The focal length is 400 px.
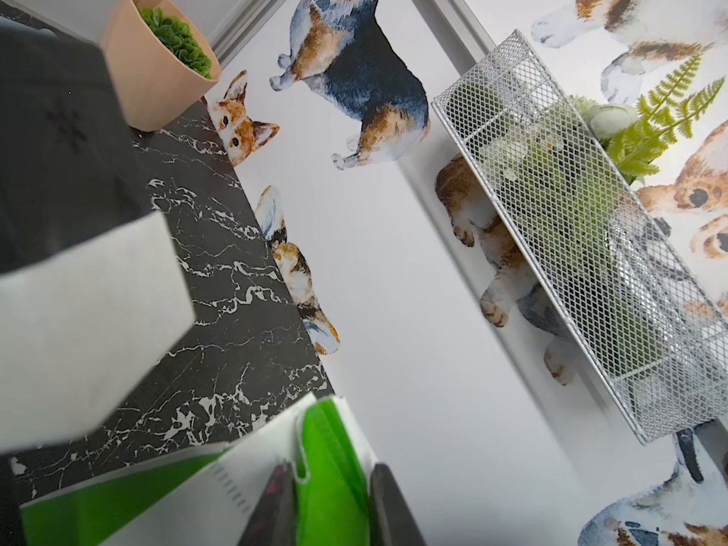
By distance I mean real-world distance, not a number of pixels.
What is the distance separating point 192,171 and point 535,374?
21.02 inches

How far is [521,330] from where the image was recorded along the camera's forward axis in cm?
53.6

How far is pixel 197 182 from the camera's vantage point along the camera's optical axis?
0.545 m

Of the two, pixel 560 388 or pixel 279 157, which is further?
pixel 279 157

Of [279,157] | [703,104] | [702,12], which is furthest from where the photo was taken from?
[279,157]

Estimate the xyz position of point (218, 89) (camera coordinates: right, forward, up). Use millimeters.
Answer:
(-276, 712, 322)

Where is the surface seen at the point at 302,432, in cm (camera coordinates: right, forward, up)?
(-1.5, 9.5, -3.6)

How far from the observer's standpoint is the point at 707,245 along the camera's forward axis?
18.62 inches

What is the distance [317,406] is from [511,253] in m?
0.490

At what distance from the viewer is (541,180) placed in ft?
1.351

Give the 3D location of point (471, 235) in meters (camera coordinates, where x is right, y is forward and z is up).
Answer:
(0.145, 0.557, 0.050)

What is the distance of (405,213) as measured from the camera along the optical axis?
589 millimetres

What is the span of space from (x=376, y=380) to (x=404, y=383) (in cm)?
4.2

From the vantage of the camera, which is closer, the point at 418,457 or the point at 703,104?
the point at 703,104

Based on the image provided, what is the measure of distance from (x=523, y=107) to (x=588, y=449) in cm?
38.8

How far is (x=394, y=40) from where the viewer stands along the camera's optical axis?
0.595 metres

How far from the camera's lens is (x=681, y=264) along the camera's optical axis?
1.214 feet

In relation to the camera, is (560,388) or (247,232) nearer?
(560,388)

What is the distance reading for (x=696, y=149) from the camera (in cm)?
47.4

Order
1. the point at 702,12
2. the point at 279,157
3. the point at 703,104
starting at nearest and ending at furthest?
the point at 703,104 → the point at 702,12 → the point at 279,157

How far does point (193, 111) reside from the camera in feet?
2.097

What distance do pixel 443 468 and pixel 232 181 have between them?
20.30 inches

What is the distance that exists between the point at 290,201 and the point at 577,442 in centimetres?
51.5
